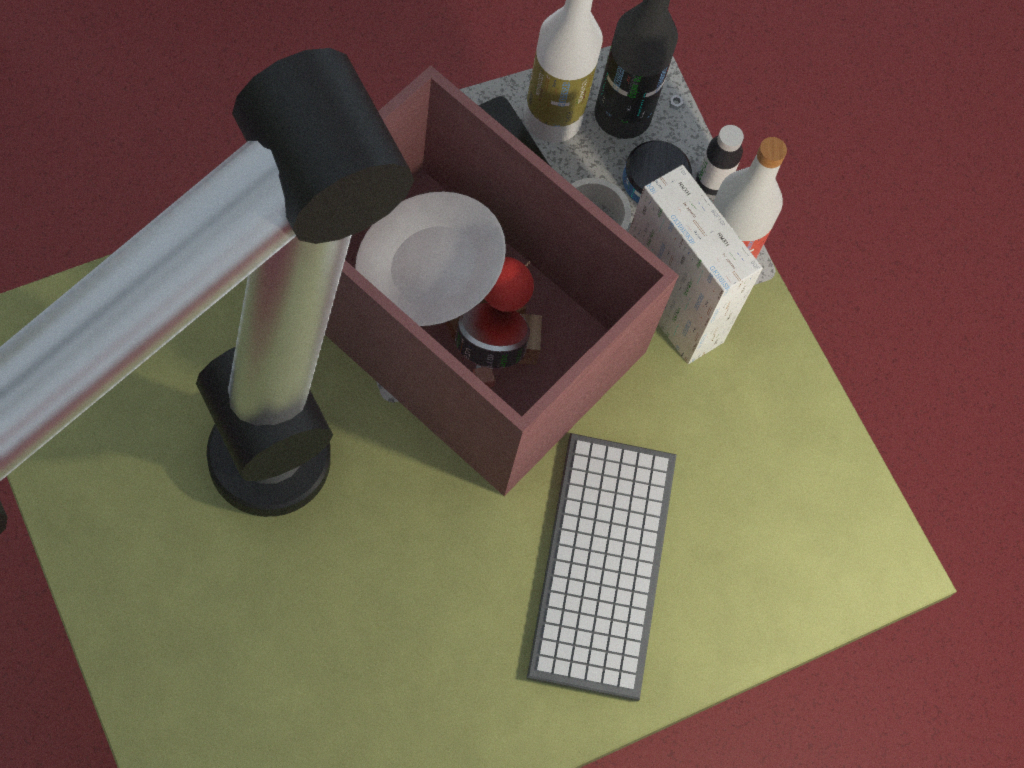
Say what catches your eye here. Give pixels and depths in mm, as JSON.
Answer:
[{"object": "box", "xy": [696, 261], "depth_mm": 1954}, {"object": "keyboard", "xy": [602, 568], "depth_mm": 2007}]

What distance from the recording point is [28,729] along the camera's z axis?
2.536 metres

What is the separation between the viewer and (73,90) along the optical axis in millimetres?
2938

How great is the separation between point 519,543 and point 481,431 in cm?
16.6

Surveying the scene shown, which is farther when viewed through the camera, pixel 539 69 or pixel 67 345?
pixel 539 69

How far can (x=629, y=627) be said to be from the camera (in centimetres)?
198.1

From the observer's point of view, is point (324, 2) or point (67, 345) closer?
point (67, 345)

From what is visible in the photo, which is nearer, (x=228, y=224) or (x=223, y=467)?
(x=228, y=224)

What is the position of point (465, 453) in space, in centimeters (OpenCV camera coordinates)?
(-5.5, 8.2, 203.3)

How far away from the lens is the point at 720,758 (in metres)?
2.616

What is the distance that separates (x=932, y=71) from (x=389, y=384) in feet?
4.935

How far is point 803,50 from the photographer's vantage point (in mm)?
3108

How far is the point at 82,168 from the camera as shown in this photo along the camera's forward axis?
288.4 centimetres

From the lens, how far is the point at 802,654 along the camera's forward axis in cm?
200.6

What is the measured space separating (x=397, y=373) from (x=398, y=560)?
21.6cm

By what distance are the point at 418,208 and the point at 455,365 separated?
0.283 meters

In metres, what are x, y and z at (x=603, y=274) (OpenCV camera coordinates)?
(0.108, -0.129, 2.033)

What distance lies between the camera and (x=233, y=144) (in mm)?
2928
